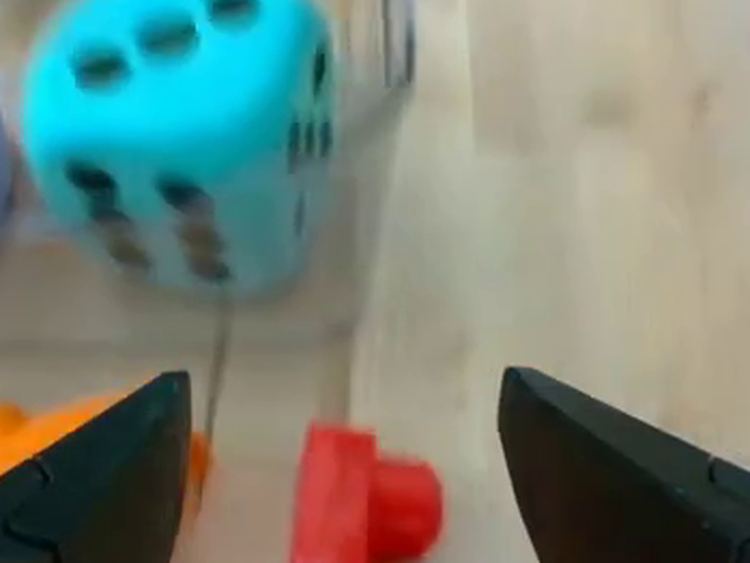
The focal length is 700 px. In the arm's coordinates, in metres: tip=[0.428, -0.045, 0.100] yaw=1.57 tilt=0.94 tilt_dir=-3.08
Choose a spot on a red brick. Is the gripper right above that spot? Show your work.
Red brick: at (359, 540)
Going straight down, the gripper lands at: (356, 524)
Gap right in the image ≈ 0.001 m
Gap up in the image ≈ -0.004 m
Image right, in the arm's axes = (cos(yaw), sin(yaw)) = (cos(1.57), sin(1.57)) = (0.001, 1.000)
Image up, in the arm's axes = (-sin(yaw), cos(yaw)) = (-1.000, 0.001)
Move = gap right × image right + gap up × image up = 0.001 × (0.001, 1.000) + (-0.004) × (-1.000, 0.001) = (0.004, 0.001) m
New position = tip + move = (0.428, -0.045) + (0.004, 0.001) = (0.432, -0.044) m
Distance to move = √(0.004² + 0.001²) = 0.004 m
Lined up (within 0.02 m)? 0.004 < 0.02, so yes
